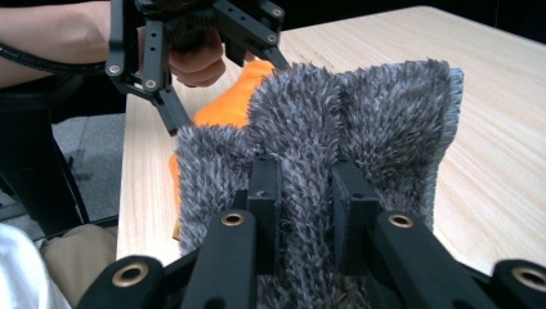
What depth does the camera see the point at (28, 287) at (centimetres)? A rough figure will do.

25 centimetres

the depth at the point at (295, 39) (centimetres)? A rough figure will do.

49 centimetres

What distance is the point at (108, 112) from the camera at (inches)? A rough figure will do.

50 inches

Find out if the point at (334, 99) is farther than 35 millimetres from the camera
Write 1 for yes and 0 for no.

1

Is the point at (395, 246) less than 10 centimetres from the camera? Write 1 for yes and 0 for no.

1

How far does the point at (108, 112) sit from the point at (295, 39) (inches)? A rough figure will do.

43 inches

